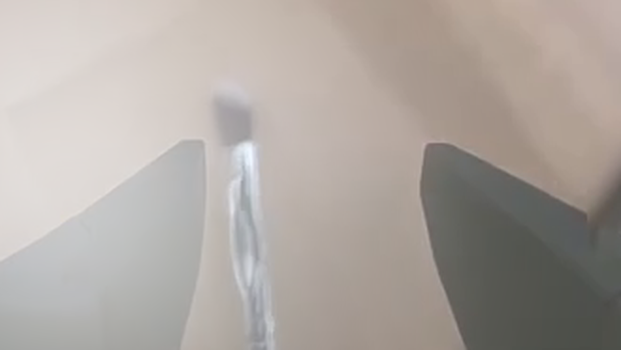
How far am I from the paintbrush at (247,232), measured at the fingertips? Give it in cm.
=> approx 2 centimeters
